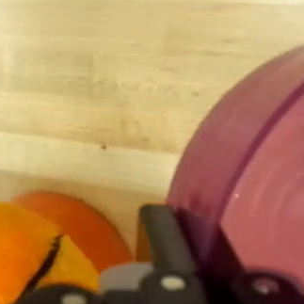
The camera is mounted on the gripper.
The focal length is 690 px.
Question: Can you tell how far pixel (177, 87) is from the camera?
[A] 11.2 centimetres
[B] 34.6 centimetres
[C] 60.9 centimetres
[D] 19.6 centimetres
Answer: [B]

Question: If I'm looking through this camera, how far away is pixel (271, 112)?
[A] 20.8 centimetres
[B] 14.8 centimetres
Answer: [B]

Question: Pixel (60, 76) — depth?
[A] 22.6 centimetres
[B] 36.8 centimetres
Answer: [B]

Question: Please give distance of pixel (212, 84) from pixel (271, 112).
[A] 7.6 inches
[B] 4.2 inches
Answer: [A]

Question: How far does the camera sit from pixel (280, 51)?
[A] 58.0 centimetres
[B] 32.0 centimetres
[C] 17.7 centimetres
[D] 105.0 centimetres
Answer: [B]

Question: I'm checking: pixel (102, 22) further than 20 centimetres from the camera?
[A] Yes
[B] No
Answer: [A]

